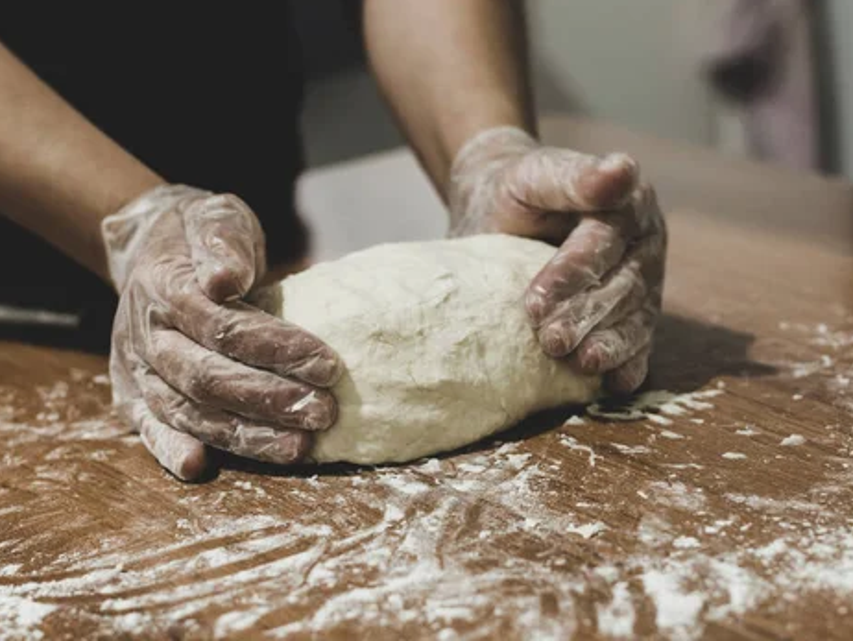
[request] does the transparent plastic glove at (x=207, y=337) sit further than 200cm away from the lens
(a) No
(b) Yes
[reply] a
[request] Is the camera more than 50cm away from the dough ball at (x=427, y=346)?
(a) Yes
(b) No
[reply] a
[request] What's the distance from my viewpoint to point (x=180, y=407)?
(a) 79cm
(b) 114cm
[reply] b
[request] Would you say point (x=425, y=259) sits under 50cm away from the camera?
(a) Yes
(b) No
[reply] b
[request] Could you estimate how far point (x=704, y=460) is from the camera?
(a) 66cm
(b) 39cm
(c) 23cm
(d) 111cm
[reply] d
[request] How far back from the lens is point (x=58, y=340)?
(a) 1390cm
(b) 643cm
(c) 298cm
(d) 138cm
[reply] d
